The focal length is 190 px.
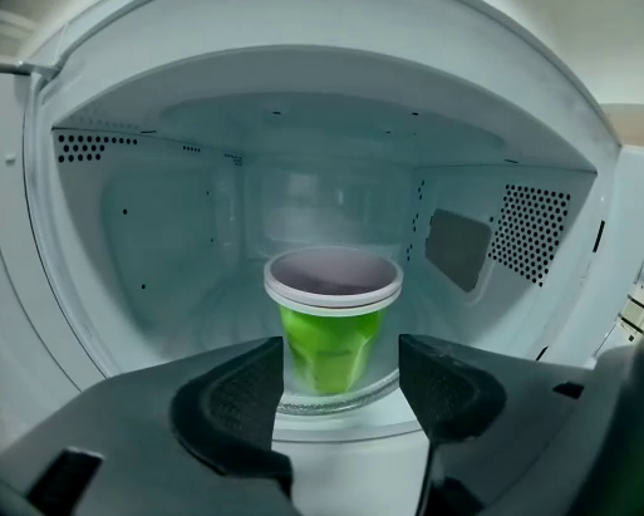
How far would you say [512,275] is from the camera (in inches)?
4.23

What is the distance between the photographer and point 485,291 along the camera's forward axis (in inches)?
5.37

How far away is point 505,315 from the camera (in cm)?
11.3

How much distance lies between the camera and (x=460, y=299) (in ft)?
0.55

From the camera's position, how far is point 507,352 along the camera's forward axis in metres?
0.11

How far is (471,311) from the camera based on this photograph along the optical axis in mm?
151

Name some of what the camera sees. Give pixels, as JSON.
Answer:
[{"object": "cup", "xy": [333, 323]}, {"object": "glass turntable", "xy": [373, 396]}]

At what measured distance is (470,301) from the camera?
154mm
